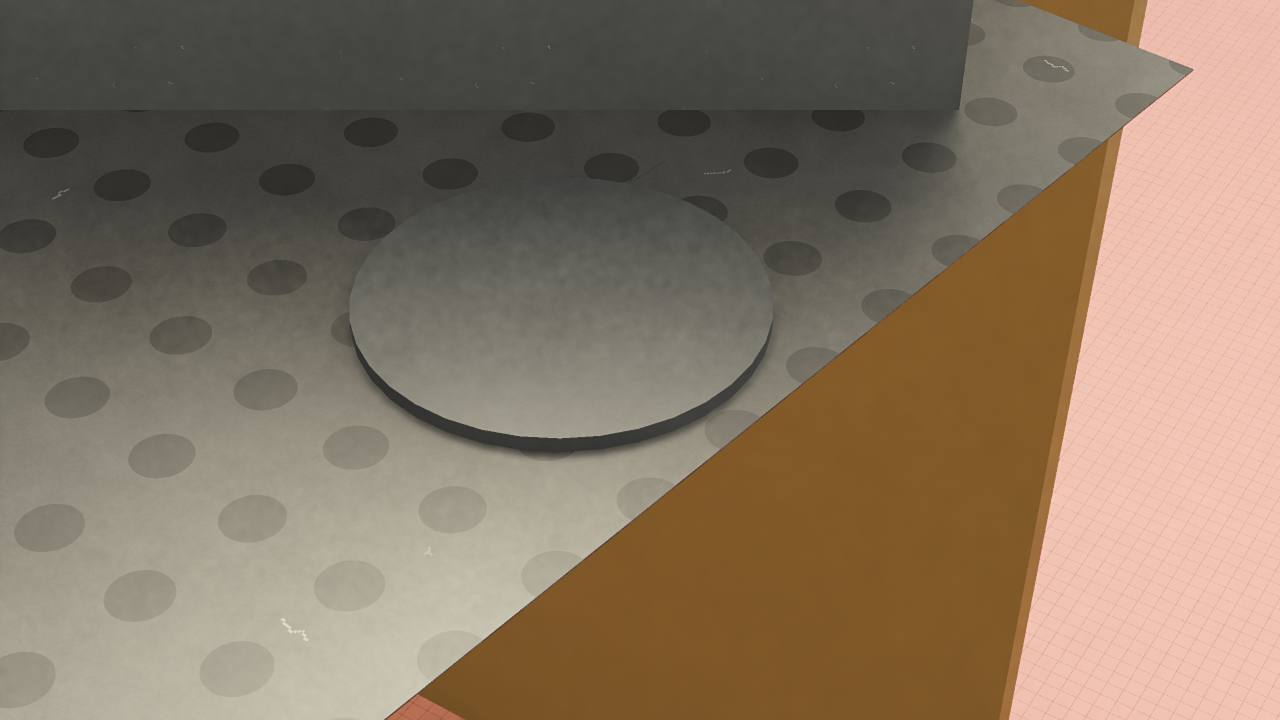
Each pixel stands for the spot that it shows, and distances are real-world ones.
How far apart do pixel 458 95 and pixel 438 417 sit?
0.131 meters

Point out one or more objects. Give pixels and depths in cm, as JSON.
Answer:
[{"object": "coaster", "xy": [561, 314], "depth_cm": 47.5}]

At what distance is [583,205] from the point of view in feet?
1.670

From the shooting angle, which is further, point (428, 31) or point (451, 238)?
point (428, 31)

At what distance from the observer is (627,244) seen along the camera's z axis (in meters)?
0.496

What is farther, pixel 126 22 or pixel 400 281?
pixel 126 22

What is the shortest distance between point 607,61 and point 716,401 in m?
0.128

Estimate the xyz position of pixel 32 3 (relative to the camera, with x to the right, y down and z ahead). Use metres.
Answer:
(-0.159, -0.093, 0.527)

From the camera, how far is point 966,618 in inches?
47.64

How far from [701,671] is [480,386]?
958mm

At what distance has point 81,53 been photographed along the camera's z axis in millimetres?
537

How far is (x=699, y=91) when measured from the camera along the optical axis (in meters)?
0.548

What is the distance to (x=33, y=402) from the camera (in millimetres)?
454

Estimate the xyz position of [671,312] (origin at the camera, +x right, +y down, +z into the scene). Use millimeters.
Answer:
(7, -11, 476)

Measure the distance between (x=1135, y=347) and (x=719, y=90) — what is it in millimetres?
1491

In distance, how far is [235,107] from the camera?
1.800 ft

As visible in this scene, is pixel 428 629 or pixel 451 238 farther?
pixel 451 238

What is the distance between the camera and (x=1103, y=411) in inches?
74.41
